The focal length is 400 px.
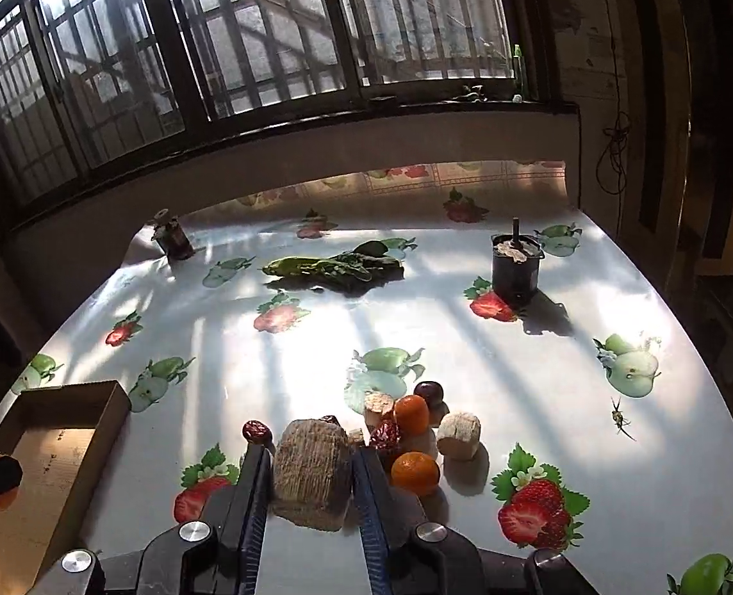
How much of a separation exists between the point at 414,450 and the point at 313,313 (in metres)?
0.23

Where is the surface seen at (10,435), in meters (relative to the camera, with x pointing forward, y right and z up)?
(0.336, -0.468, -0.168)

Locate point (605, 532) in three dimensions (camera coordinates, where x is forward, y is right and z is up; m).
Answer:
(0.210, 0.183, -0.158)

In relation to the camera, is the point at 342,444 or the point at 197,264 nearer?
the point at 342,444

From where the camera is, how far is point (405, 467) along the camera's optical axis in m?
0.26

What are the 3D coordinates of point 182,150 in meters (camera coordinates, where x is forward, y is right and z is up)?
(1.357, -0.695, 0.608)

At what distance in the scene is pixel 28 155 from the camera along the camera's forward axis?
1.41 meters

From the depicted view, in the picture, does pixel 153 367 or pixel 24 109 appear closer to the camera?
pixel 153 367

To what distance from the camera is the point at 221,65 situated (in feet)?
4.10

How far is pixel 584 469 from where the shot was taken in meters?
0.26

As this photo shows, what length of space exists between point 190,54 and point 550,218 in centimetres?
139.4

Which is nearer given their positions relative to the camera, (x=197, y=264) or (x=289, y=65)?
(x=197, y=264)

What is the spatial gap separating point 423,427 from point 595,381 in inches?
7.14

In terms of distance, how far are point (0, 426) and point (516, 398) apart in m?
0.62

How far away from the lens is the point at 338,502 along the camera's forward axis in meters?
0.10

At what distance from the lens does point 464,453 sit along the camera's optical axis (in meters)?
0.28

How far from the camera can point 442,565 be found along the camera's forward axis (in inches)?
2.51

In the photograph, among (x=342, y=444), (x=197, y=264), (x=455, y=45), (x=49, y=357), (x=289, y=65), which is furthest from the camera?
(x=289, y=65)

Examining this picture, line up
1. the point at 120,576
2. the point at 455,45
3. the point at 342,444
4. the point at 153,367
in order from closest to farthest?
the point at 120,576 < the point at 342,444 < the point at 153,367 < the point at 455,45

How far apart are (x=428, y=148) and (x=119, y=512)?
4.225 feet

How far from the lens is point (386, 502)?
86 mm

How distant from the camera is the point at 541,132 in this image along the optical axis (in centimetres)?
119.2

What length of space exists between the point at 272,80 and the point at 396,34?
1.597ft
